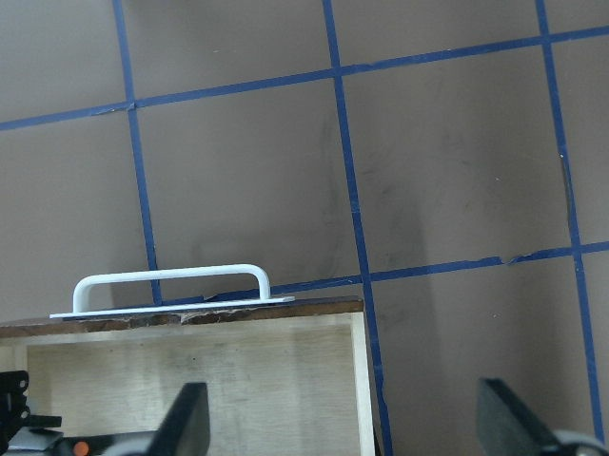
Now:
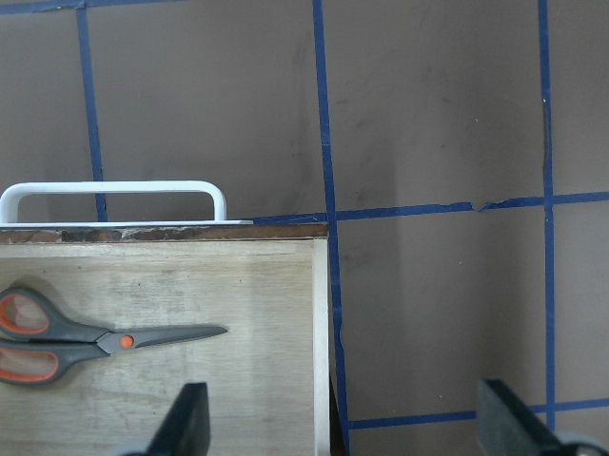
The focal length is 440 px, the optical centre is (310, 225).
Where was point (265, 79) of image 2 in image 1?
[297, 157]
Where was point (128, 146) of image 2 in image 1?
[177, 226]
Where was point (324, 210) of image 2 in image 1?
[358, 272]
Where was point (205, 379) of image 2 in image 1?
[258, 445]
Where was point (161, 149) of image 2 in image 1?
[206, 226]
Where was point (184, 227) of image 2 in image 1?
[234, 309]
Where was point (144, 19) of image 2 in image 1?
[187, 114]
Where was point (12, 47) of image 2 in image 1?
[75, 146]
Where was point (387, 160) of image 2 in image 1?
[415, 222]
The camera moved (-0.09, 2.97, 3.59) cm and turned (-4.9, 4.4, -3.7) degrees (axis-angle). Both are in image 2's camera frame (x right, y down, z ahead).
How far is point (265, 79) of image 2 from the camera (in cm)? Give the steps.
In image 1: (297, 157)
Lens distortion: small
Corrected for the turn = (297, 157) rotated by (4.9, -4.4, 3.7) degrees = (268, 116)
Shift in y = 116 - 79 = 37 px
Pixels from centre = 116 - 225 = -109 px
Depth = (focal length * move down - pixels from centre * move ahead) / shift = (440 * 2.97 - (-109) * 3.59) / 37 = (1306.8 - (-391.31)) / 37 = 1698.11 / 37 = 45.9 cm
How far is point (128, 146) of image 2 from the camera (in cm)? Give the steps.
In image 1: (177, 226)
Lens distortion: small
Corrected for the turn = (177, 226) rotated by (4.9, -4.4, 3.7) degrees = (140, 178)
Shift in y = 178 - 146 = 32 px
Pixels from centre = 178 - 225 = -47 px
Depth = (focal length * move down - pixels from centre * move ahead) / shift = (440 * 2.97 - (-47) * 3.59) / 32 = (1306.8 - (-168.73)) / 32 = 1475.53 / 32 = 46.1 cm
